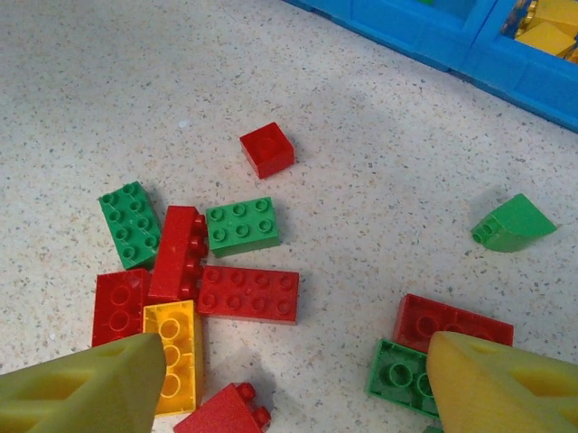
Prompt: Were the photo printed and hung upside down on a wall, which of the green lego @ (517,223) or the red lego @ (259,295) would be seen nearer the floor?
Response: the green lego

Prompt: If this photo were flipped horizontally, left to right, would the green lego @ (517,223) be on the right or left side of the red lego @ (259,295)?
Response: left

Prompt: Cropping in from just one edge, from which edge, top or bottom, would the red lego @ (259,295) survive longer than the green lego @ (517,223)?
Response: top

Prompt: If you scanned the image starting at its right edge, which would you reach last, the green lego @ (517,223) or the red lego @ (259,295)?
Response: the red lego

Prompt: With the gripper at the image centre, which of its sides is less likely to bump the green brick @ (133,223), right or left?
Response: right

